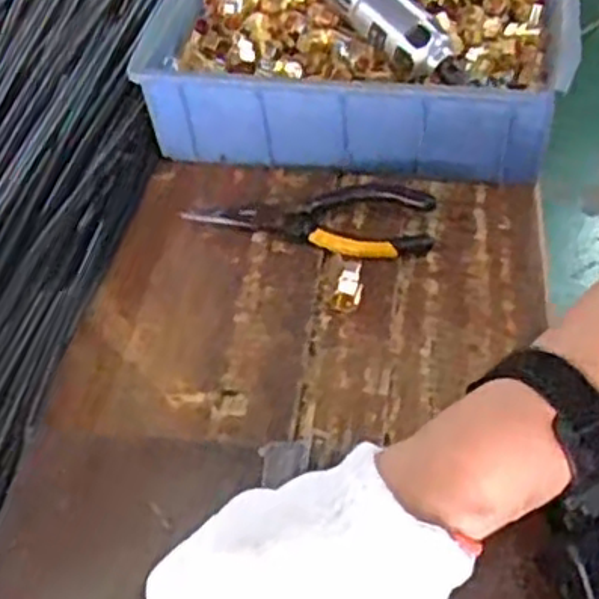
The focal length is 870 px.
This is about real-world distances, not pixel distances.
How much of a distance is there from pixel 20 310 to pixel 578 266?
115.8 centimetres

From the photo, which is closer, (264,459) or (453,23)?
(264,459)

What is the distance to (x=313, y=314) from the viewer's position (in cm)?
53.9

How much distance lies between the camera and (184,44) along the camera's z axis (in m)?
0.620

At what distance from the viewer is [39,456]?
0.495 meters

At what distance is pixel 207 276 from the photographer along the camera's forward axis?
568 mm

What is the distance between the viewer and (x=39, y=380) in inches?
20.98

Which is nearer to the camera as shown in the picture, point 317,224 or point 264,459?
point 264,459

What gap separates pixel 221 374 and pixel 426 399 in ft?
0.391

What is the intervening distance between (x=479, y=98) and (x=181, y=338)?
0.239m

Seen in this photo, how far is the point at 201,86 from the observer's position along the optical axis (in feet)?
1.874

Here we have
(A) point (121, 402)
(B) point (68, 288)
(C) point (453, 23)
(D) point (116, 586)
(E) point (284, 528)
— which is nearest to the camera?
(E) point (284, 528)

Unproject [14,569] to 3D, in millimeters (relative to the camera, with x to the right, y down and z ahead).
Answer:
(-139, 131, 446)

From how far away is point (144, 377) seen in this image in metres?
0.517

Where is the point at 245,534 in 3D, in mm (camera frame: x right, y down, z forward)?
(-21, 90, 346)

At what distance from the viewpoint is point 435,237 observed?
0.567 meters

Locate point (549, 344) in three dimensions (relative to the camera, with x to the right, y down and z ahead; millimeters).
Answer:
(110, 20, 380)

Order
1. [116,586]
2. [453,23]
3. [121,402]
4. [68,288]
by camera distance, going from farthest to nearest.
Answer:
1. [453,23]
2. [68,288]
3. [121,402]
4. [116,586]

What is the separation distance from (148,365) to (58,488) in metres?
0.086

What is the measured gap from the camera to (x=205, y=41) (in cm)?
63.2

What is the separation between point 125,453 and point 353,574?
18.3 centimetres

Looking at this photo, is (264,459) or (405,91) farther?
(405,91)
